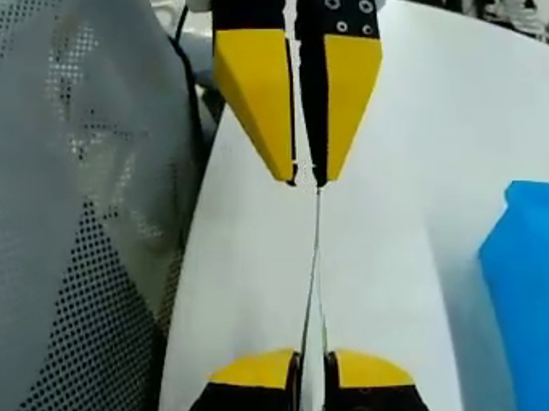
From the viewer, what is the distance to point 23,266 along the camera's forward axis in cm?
10.7

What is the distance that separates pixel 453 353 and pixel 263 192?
0.138 metres

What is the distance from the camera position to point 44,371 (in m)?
0.102

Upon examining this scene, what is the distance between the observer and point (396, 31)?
1.362ft

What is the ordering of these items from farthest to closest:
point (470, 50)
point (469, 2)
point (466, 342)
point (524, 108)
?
1. point (469, 2)
2. point (470, 50)
3. point (524, 108)
4. point (466, 342)

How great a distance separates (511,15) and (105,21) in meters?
2.341

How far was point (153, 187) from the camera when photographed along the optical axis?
7.12 inches

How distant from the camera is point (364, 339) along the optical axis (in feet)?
0.476

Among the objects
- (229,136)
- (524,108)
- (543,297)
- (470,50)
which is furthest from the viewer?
(470,50)

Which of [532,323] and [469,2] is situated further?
[469,2]

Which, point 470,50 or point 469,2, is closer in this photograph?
point 470,50

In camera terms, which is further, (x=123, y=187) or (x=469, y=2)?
(x=469, y=2)

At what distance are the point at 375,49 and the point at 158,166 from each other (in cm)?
13.7

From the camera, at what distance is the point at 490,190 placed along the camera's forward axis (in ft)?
0.694

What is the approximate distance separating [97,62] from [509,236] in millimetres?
234

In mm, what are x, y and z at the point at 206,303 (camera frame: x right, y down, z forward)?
(-33, 47, 155)

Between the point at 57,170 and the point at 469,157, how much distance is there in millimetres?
273

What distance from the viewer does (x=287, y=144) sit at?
0.094 meters

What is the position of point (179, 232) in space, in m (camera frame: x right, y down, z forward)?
(-0.056, 0.016, 0.194)

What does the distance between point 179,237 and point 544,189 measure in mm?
209

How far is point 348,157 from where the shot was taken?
0.742 feet

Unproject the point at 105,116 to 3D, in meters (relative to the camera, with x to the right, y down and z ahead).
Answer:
(-0.088, -0.044, 0.155)

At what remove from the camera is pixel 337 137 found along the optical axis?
96 millimetres
